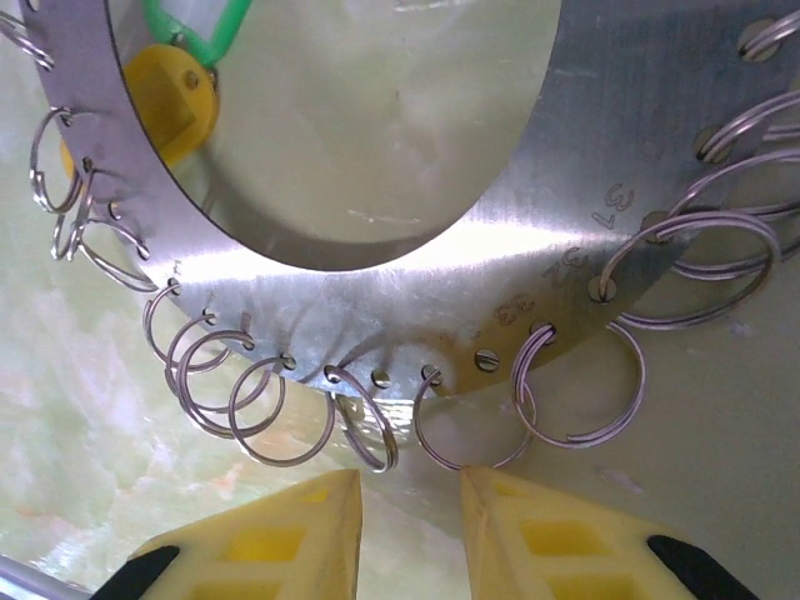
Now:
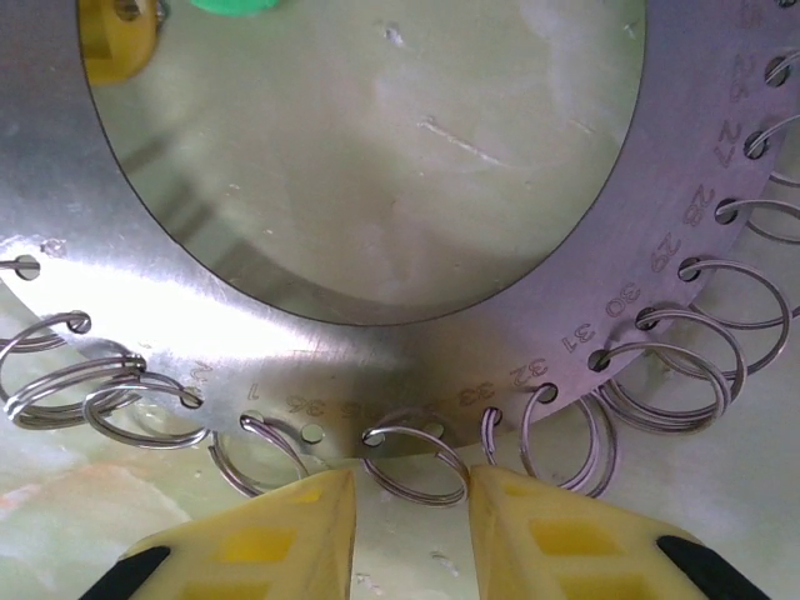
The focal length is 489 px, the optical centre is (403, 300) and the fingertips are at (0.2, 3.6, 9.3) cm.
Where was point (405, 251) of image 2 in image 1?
[425, 132]
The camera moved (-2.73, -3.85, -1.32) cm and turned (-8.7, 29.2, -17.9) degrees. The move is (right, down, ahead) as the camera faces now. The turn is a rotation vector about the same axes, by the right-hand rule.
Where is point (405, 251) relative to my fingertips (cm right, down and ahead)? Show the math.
Match in image 1: (425, 132)
Lens distortion: small
Corrected for the turn = (425, 132) rotated by (8.7, -29.2, 17.9) degrees = (231, -1)
Parallax in y = -1 − 251 = -252 px
Pixels from centre = -1 − 300 = -301 px
Depth = (focal length × move down − pixels from centre × move ahead) ÷ parallax = (489 × (-3.85) − (-301) × (-1.32)) ÷ (-252) = (-1882.65 − 397.32) ÷ (-252) = -2279.97 ÷ (-252) = 9.0 cm
Right of the camera = (x − centre x) × depth ÷ focal length = (405 − 403) × 9.0 ÷ 489 = 0.0 cm
Down from the camera = (y − centre y) × depth ÷ focal length = (251 − 300) × 9.0 ÷ 489 = -0.9 cm
Offset = (right, down, depth) − fingertips = (0.0, -0.9, 9.0) − (0.2, 3.6, 9.3) = (-0.2, -4.5, -0.3) cm
Would closing now pinch that exact spot? no
